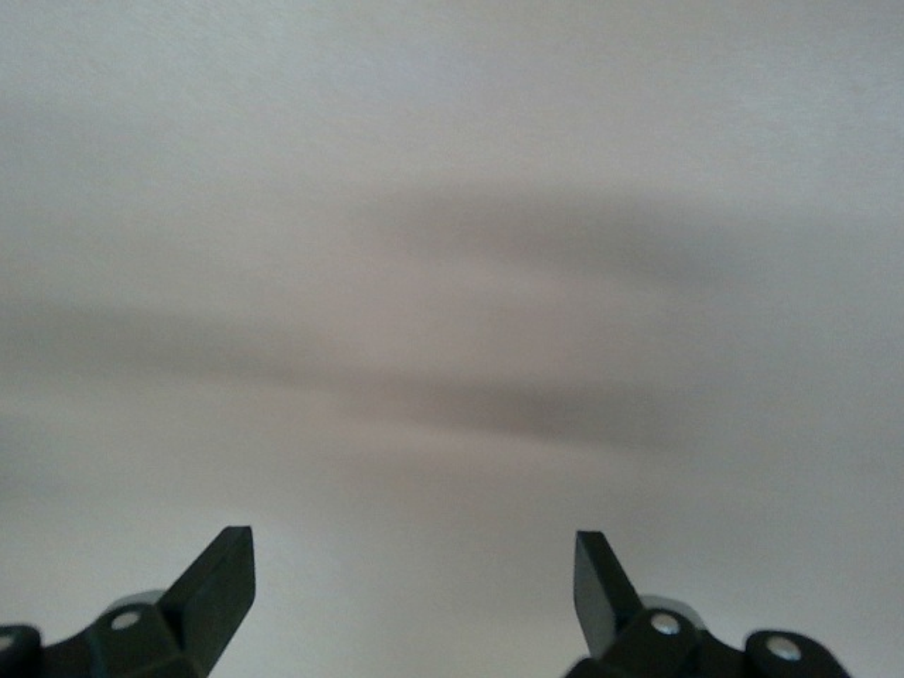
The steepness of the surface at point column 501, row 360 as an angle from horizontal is 0°.
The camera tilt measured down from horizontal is 69°.
